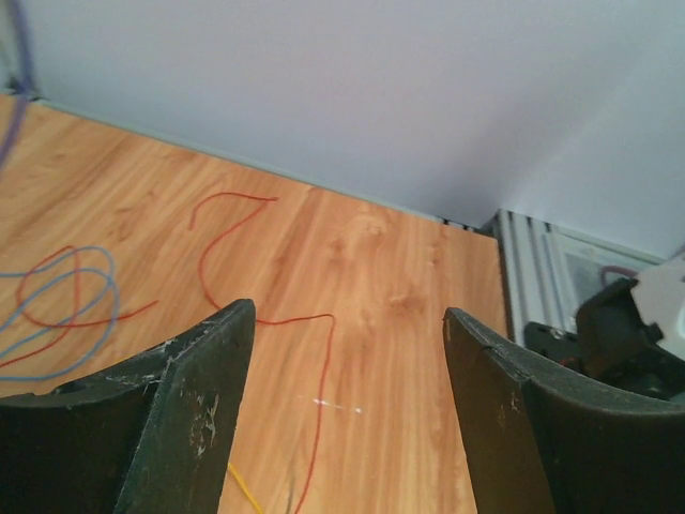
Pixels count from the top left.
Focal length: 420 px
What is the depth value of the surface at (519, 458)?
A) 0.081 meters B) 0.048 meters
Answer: A
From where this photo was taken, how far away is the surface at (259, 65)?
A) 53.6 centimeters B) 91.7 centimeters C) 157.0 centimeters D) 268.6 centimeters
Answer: A
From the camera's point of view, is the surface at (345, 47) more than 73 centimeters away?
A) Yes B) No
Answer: B
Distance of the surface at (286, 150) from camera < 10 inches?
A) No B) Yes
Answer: A
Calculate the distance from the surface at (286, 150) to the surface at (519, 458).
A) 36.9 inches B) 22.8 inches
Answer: B
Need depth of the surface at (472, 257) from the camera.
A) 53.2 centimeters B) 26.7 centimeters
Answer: A
